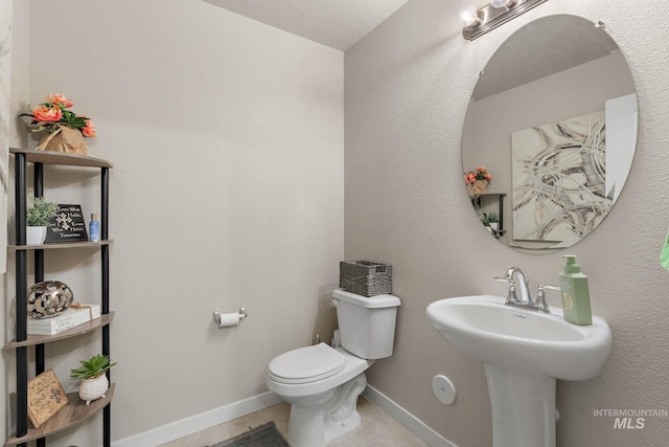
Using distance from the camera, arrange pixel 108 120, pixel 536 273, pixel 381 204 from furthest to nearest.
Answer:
pixel 381 204 → pixel 108 120 → pixel 536 273

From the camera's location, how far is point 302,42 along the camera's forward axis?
2.23 metres

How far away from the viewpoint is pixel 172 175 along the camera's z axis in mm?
1798

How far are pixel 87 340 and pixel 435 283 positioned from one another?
5.99 feet

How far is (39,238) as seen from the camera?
1303mm

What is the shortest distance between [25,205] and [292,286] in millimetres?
1423

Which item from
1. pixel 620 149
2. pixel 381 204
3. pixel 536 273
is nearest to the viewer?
pixel 620 149

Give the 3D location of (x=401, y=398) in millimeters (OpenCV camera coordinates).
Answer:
(416, 1077, 1930)

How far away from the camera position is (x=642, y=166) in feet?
3.39

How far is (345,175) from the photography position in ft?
7.93

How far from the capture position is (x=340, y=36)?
7.25 feet

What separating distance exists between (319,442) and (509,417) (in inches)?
39.7

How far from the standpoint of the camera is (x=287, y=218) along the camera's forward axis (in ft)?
7.13

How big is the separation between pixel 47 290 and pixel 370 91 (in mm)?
2087

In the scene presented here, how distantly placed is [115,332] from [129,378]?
0.26 meters

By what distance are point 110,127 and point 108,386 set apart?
4.28ft

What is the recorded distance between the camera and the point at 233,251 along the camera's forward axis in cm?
198

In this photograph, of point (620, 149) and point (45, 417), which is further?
point (45, 417)

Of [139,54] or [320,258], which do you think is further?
[320,258]

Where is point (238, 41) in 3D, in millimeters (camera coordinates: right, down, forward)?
(-609, -1158, 1991)

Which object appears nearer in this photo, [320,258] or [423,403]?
[423,403]

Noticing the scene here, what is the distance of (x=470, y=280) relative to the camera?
5.05 ft

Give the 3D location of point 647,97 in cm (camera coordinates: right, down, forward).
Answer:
(103, -41, 103)
